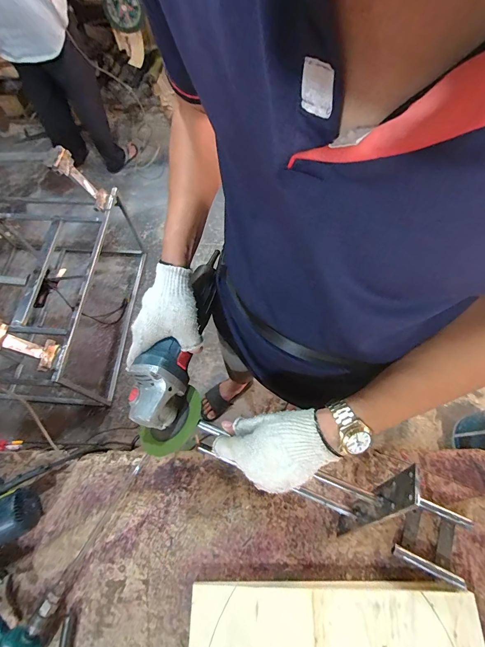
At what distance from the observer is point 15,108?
1712 mm

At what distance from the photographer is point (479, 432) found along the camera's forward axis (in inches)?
39.45

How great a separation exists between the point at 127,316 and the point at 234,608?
1166 mm

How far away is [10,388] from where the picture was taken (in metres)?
1.249

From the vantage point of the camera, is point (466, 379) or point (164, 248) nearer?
point (466, 379)

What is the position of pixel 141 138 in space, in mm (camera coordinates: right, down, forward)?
(-564, -1029, 1744)

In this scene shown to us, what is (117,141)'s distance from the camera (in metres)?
1.713

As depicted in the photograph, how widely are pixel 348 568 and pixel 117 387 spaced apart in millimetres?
1078

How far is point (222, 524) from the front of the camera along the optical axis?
48.4 centimetres

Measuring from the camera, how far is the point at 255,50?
0.174 metres

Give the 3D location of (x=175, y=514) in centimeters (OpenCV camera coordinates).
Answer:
(-10.5, 29.9, 49.0)

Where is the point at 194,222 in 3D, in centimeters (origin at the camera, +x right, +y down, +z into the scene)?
(-6.5, -13.5, 41.9)

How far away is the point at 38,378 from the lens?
1321mm

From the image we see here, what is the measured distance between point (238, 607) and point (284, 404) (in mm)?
839

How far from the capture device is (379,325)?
0.954 ft

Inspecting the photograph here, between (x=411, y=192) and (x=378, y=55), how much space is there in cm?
7.2

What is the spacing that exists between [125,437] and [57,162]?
98.8cm

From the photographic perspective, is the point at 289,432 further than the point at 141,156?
No

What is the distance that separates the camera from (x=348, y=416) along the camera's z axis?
324 millimetres

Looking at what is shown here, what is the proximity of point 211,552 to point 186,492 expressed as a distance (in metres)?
0.091

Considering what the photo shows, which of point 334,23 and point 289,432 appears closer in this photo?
point 334,23

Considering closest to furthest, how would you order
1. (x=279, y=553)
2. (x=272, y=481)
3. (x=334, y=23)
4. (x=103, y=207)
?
1. (x=334, y=23)
2. (x=272, y=481)
3. (x=279, y=553)
4. (x=103, y=207)

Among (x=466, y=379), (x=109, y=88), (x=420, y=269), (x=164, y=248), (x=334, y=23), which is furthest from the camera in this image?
(x=109, y=88)
